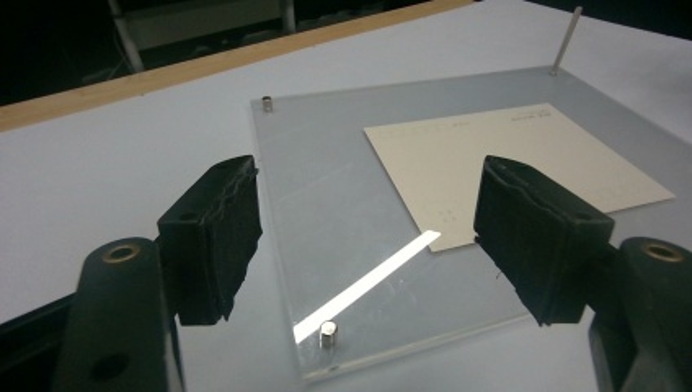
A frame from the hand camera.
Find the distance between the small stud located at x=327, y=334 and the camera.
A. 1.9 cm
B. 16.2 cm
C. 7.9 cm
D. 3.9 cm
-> B. 16.2 cm
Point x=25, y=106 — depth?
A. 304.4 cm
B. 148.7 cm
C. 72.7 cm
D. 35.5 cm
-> D. 35.5 cm
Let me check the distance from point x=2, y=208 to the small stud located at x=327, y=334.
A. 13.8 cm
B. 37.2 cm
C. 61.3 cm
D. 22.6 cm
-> D. 22.6 cm
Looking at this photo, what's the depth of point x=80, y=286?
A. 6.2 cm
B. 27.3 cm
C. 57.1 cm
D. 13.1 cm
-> A. 6.2 cm
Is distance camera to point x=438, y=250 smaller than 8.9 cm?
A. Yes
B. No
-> B. No
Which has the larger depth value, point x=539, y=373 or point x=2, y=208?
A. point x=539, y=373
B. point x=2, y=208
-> B. point x=2, y=208
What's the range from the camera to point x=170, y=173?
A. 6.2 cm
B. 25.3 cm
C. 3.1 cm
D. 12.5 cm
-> B. 25.3 cm
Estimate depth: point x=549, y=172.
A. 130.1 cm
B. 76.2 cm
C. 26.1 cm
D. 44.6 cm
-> C. 26.1 cm
